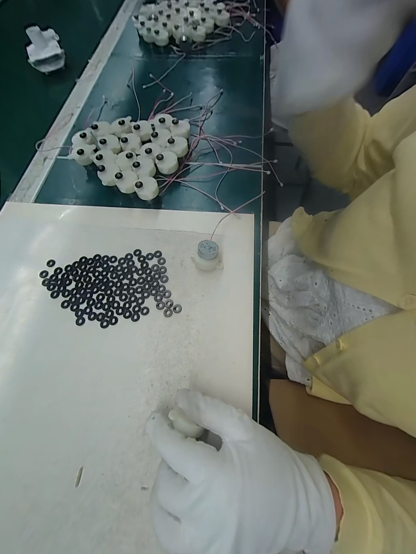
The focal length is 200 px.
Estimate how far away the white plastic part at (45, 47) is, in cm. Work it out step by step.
Edges: (47, 28), (47, 74)
Real size ≈ 9.6 cm
Size in pixels = 74 − 28 = 46 px
Depth = focal length × real size ÷ size in pixels = 200 × 9.6 ÷ 46 = 41.7 cm
